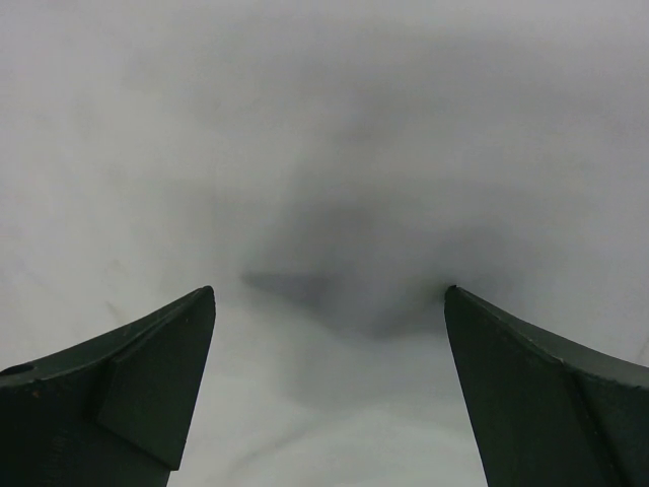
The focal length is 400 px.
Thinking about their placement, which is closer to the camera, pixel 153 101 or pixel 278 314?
pixel 153 101

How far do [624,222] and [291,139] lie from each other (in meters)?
0.12

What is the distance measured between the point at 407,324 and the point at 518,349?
0.07 metres

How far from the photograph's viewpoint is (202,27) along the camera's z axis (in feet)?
0.43

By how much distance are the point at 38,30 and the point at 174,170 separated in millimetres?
67

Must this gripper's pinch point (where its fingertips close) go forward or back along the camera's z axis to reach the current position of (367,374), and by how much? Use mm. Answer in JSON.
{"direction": "forward", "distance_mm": 25}

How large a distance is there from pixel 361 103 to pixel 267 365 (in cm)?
12.0

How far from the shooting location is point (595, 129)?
12.1 centimetres

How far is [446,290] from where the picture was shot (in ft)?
0.50

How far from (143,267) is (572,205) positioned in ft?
0.56

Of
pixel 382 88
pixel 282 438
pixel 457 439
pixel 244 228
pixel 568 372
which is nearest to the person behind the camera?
pixel 568 372

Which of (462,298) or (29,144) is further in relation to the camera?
(29,144)

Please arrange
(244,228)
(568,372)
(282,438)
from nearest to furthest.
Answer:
(568,372), (244,228), (282,438)

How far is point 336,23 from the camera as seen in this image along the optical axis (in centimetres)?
12.3

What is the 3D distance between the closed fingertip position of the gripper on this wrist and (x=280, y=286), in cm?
2.5

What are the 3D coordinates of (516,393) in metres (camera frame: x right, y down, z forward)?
(0.043, 0.033, 0.092)

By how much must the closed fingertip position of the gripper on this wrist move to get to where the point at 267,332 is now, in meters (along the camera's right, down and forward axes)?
(-0.027, 0.018, 0.026)

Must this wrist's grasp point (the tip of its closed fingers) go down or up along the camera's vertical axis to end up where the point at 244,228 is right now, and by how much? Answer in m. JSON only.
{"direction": "up", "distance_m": 0.026}

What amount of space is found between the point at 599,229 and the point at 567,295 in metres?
0.03

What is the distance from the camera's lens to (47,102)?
152 millimetres

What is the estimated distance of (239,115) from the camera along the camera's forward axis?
139mm

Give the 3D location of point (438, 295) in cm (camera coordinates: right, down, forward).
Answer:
(4.1, 1.8, 15.3)

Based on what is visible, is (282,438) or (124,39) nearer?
(124,39)

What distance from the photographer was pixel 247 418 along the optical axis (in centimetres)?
19.9

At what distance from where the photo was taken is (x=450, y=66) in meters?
0.12

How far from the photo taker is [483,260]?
14.4 centimetres

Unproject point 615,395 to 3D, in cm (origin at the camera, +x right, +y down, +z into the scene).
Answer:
(4.3, 2.2, 6.0)
